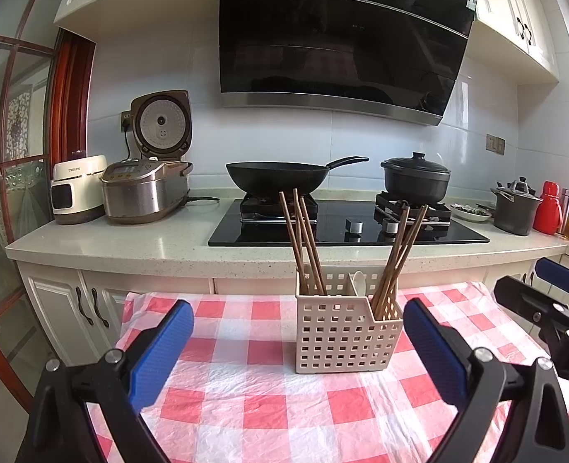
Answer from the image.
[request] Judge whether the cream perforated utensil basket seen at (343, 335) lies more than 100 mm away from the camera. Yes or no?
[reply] yes
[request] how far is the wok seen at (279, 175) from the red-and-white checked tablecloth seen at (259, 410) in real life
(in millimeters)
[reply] ~517 mm
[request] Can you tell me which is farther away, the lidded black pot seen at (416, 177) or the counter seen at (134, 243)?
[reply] the lidded black pot
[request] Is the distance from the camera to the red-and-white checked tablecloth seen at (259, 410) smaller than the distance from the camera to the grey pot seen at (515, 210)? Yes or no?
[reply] yes
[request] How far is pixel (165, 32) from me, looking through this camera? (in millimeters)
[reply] ~781 mm
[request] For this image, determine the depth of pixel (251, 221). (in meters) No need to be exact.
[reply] ~0.69 m
